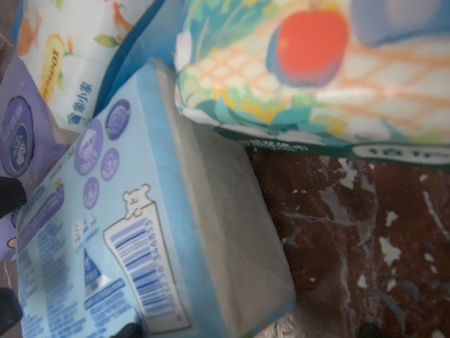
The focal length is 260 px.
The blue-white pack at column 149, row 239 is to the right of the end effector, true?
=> no
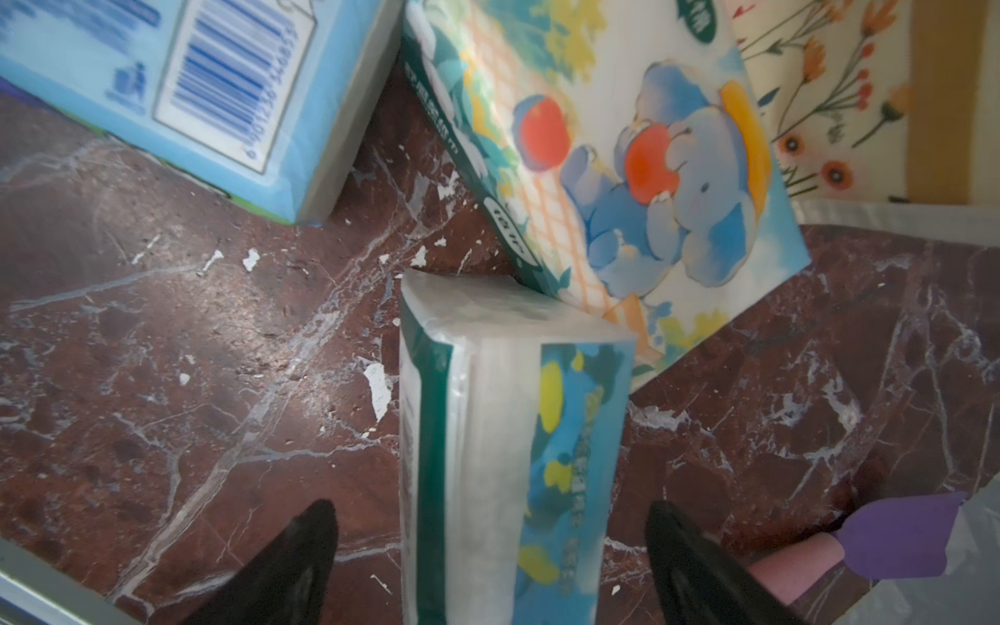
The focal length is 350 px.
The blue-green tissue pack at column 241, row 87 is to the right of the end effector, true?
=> no
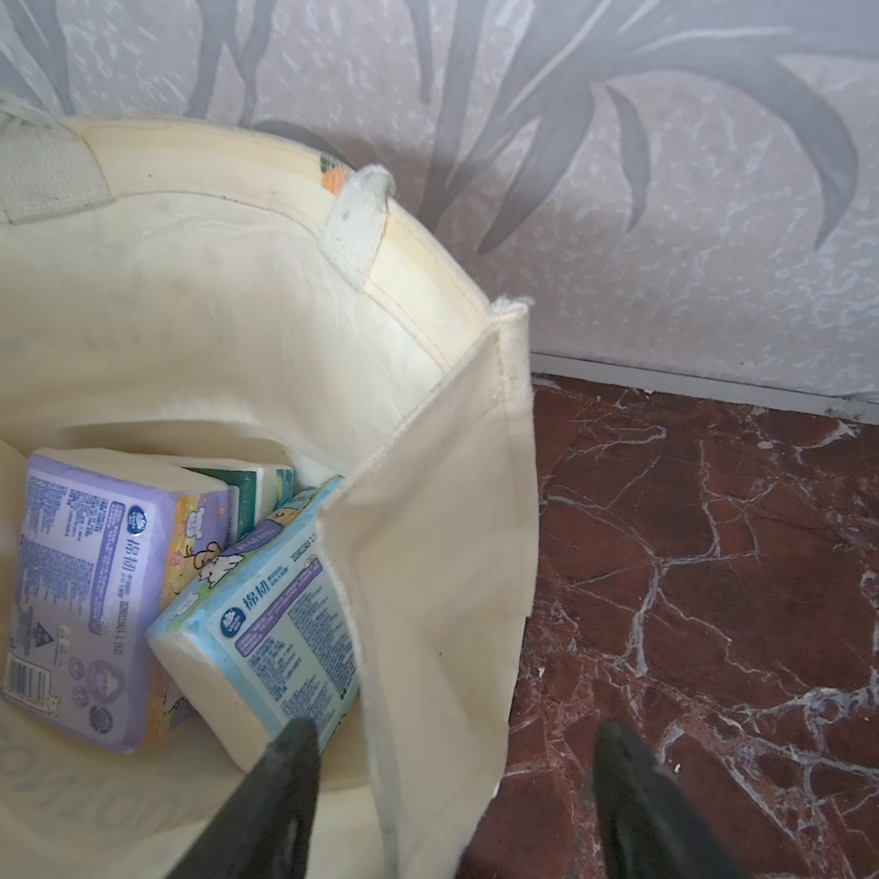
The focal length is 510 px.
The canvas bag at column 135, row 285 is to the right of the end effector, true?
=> no
